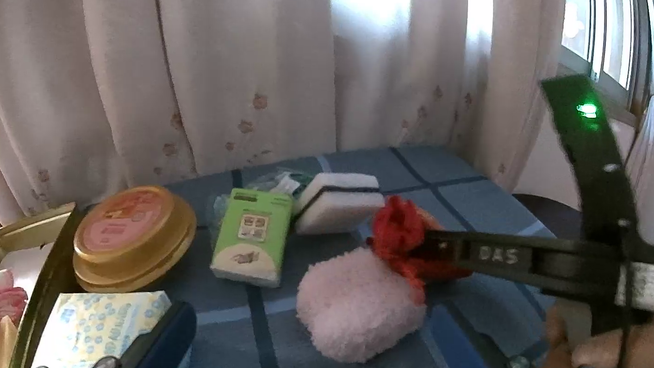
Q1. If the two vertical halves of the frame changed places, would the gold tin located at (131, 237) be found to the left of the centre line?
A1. No.

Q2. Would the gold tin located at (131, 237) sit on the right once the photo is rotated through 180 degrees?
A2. Yes.

